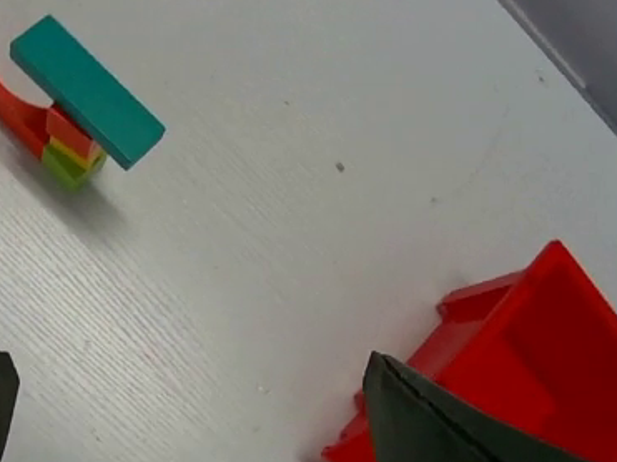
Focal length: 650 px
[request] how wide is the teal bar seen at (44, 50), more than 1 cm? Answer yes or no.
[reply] yes
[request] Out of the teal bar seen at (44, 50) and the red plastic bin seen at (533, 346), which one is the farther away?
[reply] red plastic bin
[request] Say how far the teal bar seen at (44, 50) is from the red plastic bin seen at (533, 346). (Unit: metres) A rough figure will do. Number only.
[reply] 0.34
